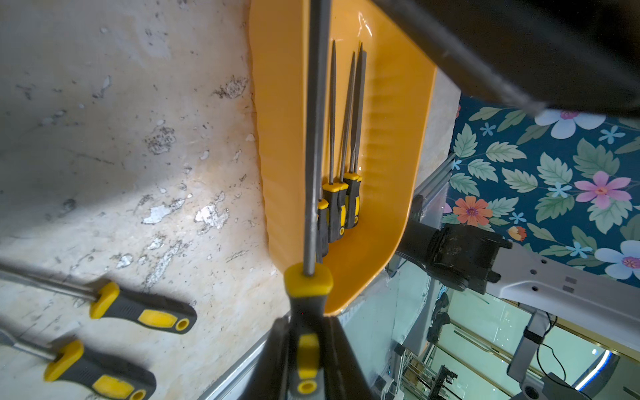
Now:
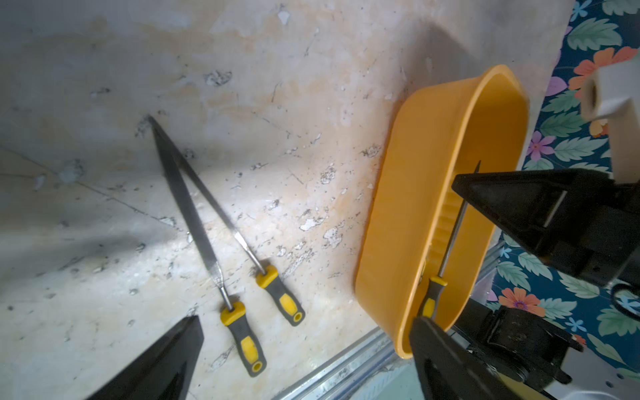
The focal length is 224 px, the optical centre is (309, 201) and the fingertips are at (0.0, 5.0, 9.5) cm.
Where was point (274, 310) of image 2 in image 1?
[145, 328]
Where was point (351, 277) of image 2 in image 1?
[263, 249]
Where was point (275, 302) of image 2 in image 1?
[136, 322]
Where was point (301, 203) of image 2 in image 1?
[127, 191]
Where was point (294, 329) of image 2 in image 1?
[195, 330]
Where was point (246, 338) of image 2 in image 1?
[101, 379]
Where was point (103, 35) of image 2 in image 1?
out of view
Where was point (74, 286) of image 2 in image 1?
out of view
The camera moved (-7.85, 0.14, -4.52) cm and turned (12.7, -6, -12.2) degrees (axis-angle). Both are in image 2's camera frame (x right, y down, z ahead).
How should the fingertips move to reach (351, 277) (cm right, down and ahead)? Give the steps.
In image 1: (263, 249)
Lens distortion: small
Corrected for the turn = (263, 249) rotated by (-12.7, 6, 12.2) degrees = (270, 293)
Parallax in x = 270 - 351 = -81 px
Pixels from centre = 270 - 309 = -39 px
Depth = (focal length * move right - pixels from centre * move ahead) / parallax = (224 * (-7.85) - (-39) * (-4.52)) / (-81) = (-1758.4 - 176.28) / (-81) = -1934.68 / (-81) = 23.9 cm
Right of the camera ~ 4.5 cm
Down from the camera ~ 7.6 cm
From the fingertips = (right, down, depth) - fingertips = (4.5, 7.6, 23.9) - (0.0, 5.0, 9.5) = (4.5, 2.6, 14.4) cm
Is that point where the fingertips would close? no
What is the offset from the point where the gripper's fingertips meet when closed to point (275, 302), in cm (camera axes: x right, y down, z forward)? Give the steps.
In image 1: (136, 322)
Lens distortion: small
Corrected for the turn = (136, 322) rotated by (-12.7, 6, 12.2) degrees = (124, 339)
Parallax in x = 124 - 275 = -151 px
Pixels from centre = 124 - 309 = -185 px
Depth = (focal length * move right - pixels from centre * move ahead) / parallax = (224 * (-7.85) - (-185) * (-4.52)) / (-151) = (-1758.4 - 836.2) / (-151) = -2594.6 / (-151) = 17.2 cm
Right of the camera ~ -2.6 cm
Down from the camera ~ 7.3 cm
From the fingertips = (right, down, depth) - fingertips = (-2.6, 7.3, 17.2) - (0.0, 5.0, 9.5) = (-2.6, 2.3, 7.7) cm
Is that point where the fingertips would close? no
